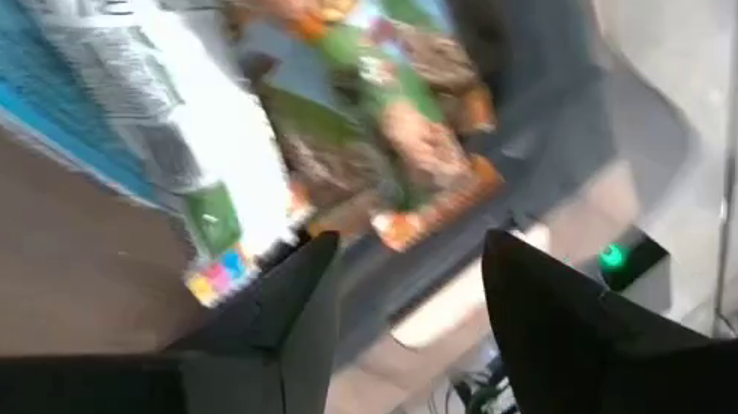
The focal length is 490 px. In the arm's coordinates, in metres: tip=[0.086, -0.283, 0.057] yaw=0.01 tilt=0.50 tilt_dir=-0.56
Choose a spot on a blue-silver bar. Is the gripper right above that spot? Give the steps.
Blue-silver bar: at (20, 66)
Spot straight below the gripper: (366, 185)
Error right in the picture ~ -0.066 m
Error up in the picture ~ 0.043 m
Picture right, in the arm's axes = (cos(yaw), sin(yaw)) = (cos(0.01), sin(0.01)) = (1.000, 0.010)
Picture up, in the arm's axes = (-sin(yaw), cos(yaw)) = (-0.010, 1.000)
Move = error right * picture right + error up * picture up = -0.066 * (1.000, 0.010) + 0.043 * (-0.010, 1.000) = (-0.066, 0.042) m
New position = tip + move = (0.086, -0.283) + (-0.066, 0.042) = (0.020, -0.241) m
Length of the move = sqrt((-0.066)**2 + 0.042**2) = 0.078 m
Lined up (within 0.02 m)? 0.078 >= 0.02, so no
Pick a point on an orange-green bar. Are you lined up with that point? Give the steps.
Orange-green bar: at (366, 66)
Spot straight below the gripper: (366, 185)
Error right in the picture ~ -0.001 m
Error up in the picture ~ 0.035 m
Picture right, in the arm's axes = (cos(yaw), sin(yaw)) = (cos(0.01), sin(0.01)) = (1.000, 0.010)
Picture up, in the arm's axes = (-sin(yaw), cos(yaw)) = (-0.010, 1.000)
Move = error right * picture right + error up * picture up = -0.001 * (1.000, 0.010) + 0.035 * (-0.010, 1.000) = (-0.001, 0.035) m
New position = tip + move = (0.086, -0.283) + (-0.001, 0.035) = (0.085, -0.248) m
Length of the move = sqrt((-0.001)**2 + 0.035**2) = 0.035 m
Lined up (within 0.02 m)? 0.035 >= 0.02, so no
